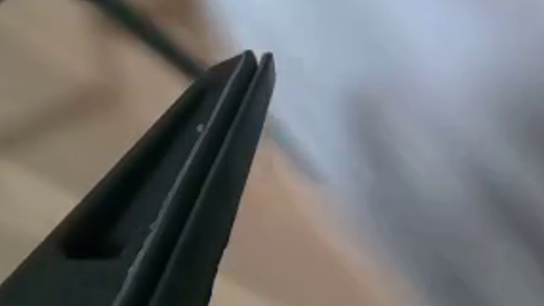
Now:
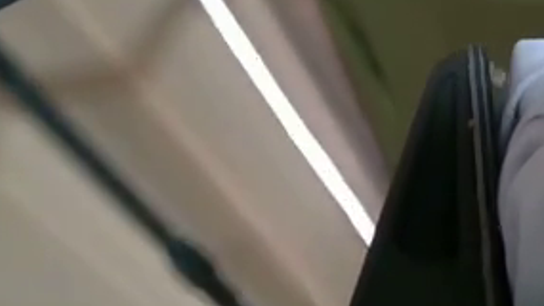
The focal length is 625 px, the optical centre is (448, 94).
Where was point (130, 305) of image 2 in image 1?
[277, 212]
